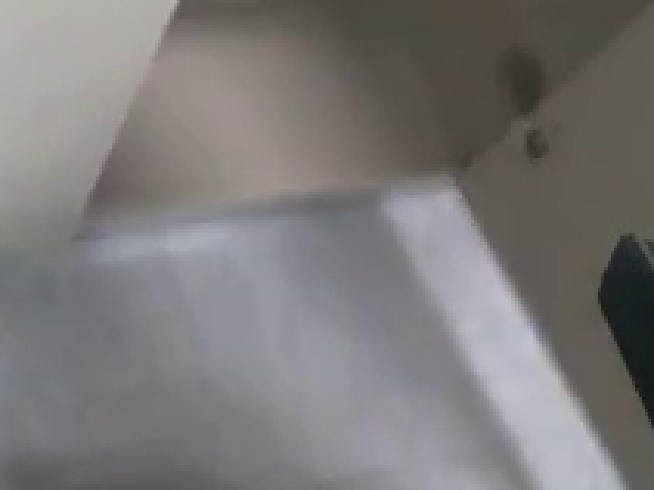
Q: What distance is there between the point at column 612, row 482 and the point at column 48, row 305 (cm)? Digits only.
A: 60.1
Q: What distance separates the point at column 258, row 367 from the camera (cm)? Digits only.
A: 95.0
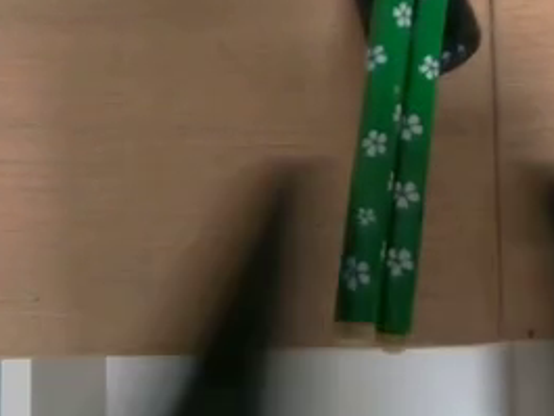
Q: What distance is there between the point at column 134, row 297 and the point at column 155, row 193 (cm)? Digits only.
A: 2.3
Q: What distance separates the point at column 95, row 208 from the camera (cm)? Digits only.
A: 15.2
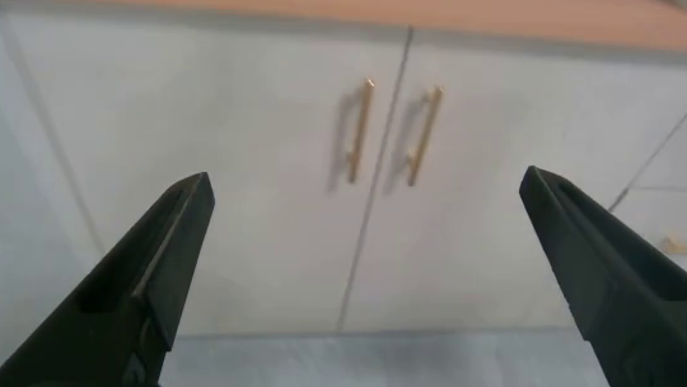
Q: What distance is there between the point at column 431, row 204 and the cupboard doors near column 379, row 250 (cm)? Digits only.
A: 12.5
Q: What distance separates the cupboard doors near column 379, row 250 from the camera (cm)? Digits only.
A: 69.7
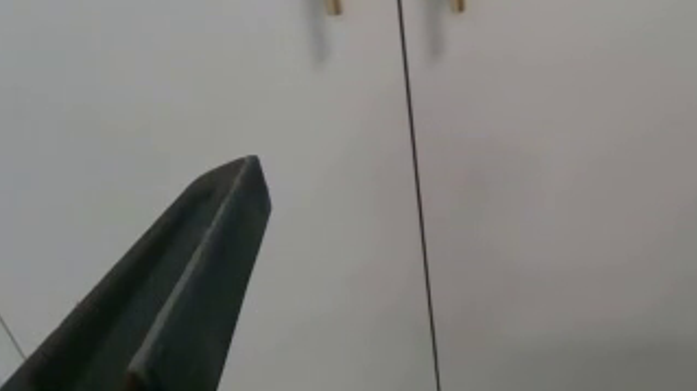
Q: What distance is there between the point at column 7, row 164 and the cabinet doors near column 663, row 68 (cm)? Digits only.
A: 51.9
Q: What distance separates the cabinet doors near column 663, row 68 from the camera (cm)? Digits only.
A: 49.8
